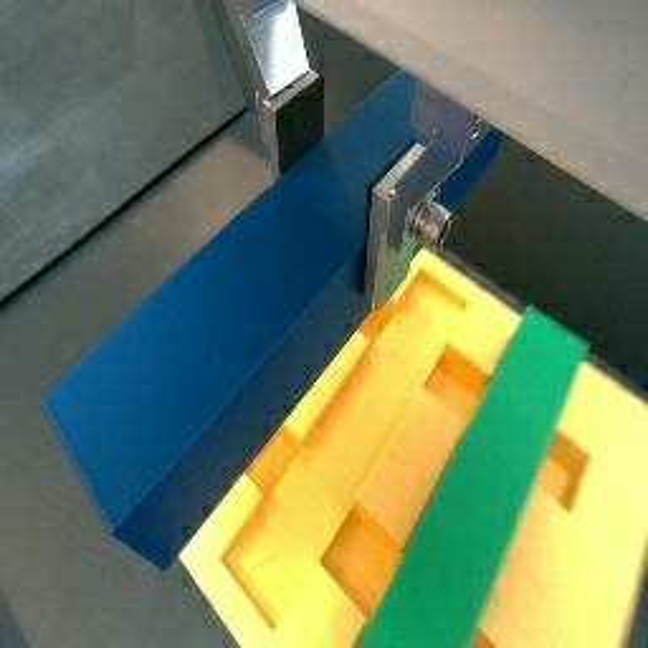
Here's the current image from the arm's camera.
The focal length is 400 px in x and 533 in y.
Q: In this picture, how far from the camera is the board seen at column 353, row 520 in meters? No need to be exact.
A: 0.24
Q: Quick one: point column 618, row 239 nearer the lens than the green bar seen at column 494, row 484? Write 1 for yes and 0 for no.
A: 0
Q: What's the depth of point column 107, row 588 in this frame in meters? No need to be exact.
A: 0.25
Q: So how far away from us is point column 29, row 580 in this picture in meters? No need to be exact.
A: 0.25
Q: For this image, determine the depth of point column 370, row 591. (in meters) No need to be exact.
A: 0.22
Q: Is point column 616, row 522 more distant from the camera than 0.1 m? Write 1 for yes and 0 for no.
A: 1
